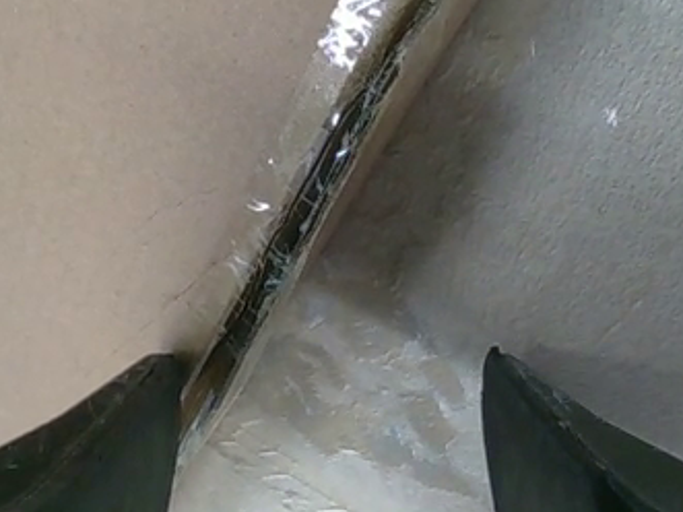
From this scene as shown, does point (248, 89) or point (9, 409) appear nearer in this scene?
point (248, 89)

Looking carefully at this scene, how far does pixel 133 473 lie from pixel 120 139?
54mm

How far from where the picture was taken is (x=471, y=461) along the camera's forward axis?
0.554ft

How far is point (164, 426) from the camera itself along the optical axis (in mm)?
130

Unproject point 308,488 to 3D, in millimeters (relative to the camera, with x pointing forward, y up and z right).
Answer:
(199, -57, -8)

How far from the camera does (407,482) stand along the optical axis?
0.594 feet

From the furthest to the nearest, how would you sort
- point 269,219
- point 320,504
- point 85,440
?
point 320,504
point 269,219
point 85,440

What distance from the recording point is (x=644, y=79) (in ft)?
0.40

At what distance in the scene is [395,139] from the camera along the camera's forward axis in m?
0.14

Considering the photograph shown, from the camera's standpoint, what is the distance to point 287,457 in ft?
0.65

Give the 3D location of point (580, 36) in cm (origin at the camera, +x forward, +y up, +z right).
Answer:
(12.2, 3.3, 3.6)

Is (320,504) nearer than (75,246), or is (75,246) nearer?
(75,246)

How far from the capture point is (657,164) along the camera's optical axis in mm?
125

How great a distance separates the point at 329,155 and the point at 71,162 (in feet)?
0.17

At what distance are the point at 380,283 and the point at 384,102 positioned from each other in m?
0.06

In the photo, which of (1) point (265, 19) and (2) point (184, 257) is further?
(2) point (184, 257)

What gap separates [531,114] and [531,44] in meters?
0.01

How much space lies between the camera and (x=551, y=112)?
0.13 metres

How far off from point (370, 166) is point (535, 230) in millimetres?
31

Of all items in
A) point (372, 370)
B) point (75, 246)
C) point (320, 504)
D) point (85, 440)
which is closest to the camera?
point (85, 440)

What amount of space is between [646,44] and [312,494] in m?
0.13

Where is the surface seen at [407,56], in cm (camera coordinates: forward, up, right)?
(10.8, 2.6, 0.9)

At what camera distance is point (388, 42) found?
10.4 centimetres
